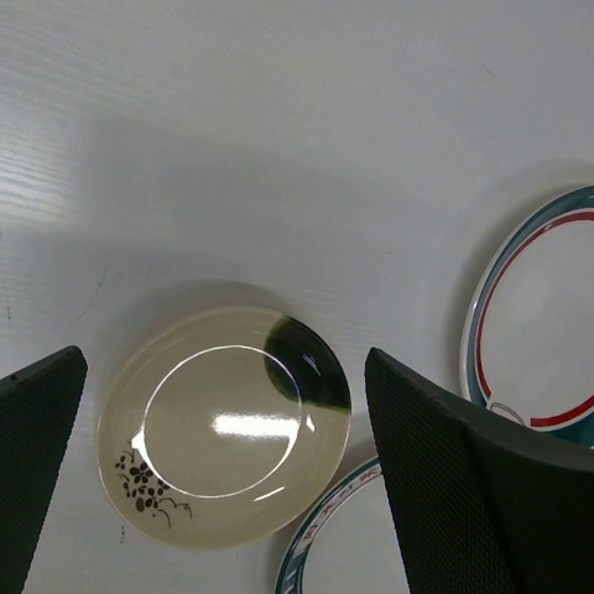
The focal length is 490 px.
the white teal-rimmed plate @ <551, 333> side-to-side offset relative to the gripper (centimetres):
22.6 to the right
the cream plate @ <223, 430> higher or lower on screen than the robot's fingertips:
lower
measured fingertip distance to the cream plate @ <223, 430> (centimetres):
14.9
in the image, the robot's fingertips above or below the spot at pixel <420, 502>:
above
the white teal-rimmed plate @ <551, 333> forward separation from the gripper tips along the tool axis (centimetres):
12.1
